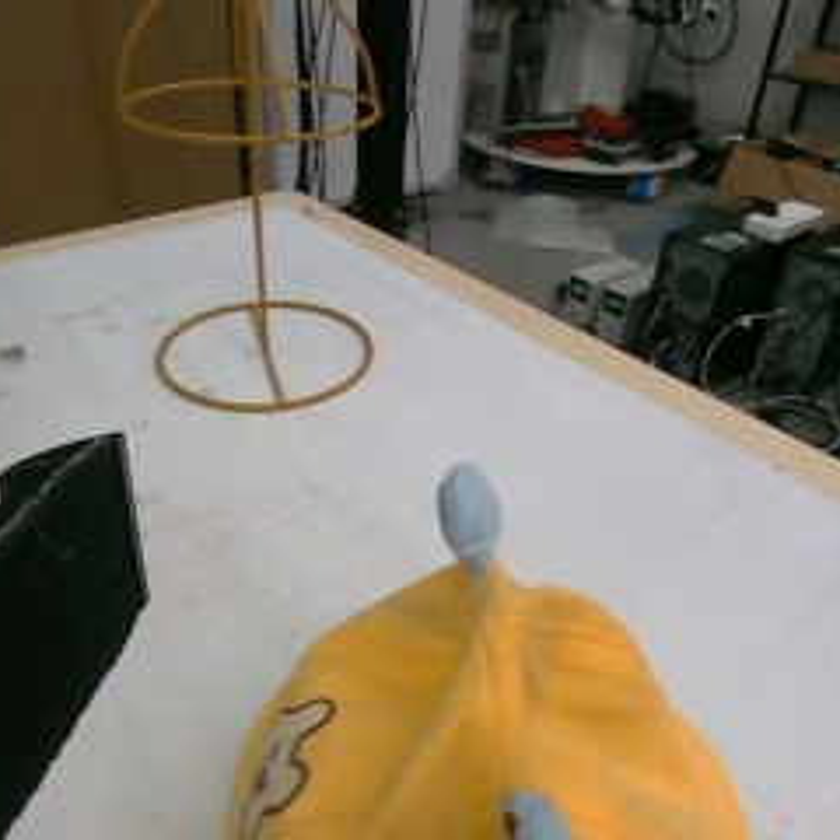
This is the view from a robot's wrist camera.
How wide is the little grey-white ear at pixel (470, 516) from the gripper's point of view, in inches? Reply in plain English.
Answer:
Width-wise, the little grey-white ear at pixel (470, 516) comes in at 0.7 inches.
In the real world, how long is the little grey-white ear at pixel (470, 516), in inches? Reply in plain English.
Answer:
Judging from the image, the little grey-white ear at pixel (470, 516) is about 1.2 inches long.
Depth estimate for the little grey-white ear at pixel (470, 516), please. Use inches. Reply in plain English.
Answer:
Measured from the camera, the little grey-white ear at pixel (470, 516) is 9.3 inches away.
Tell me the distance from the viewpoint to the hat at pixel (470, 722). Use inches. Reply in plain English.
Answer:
Relative to the camera, the hat at pixel (470, 722) sits at a depth of 7.2 inches.
